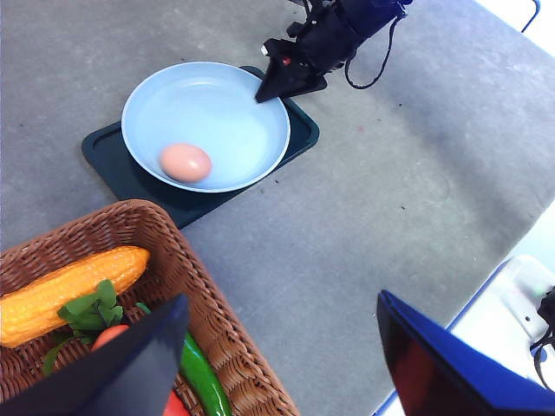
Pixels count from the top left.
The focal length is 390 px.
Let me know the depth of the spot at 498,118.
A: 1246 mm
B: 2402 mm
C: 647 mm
C
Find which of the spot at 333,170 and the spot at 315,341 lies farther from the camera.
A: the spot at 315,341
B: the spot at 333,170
B
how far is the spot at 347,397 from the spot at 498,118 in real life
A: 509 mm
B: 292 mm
A
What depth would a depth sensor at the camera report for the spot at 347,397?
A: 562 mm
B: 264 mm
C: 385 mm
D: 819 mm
C
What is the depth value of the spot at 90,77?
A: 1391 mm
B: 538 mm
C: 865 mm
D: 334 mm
B
